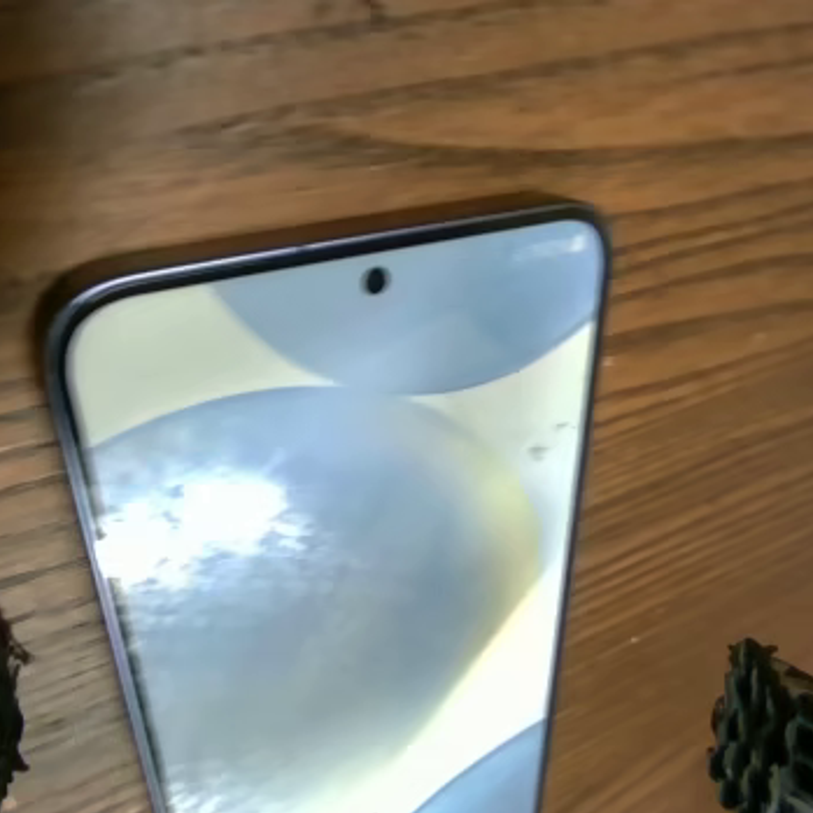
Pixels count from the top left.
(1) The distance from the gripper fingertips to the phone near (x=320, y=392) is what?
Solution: 0.04 metres, roughly.
